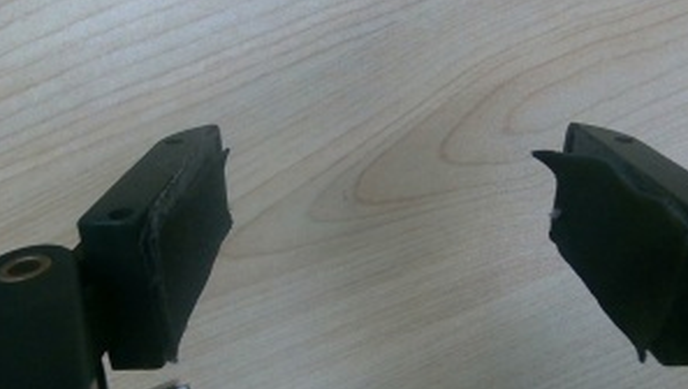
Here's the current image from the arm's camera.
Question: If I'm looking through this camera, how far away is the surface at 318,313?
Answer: roughly 159 mm

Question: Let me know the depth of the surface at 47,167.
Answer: roughly 165 mm

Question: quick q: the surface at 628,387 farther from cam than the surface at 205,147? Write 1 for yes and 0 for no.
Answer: 1

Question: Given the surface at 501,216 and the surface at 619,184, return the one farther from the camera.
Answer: the surface at 501,216

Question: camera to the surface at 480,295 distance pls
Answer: roughly 155 mm

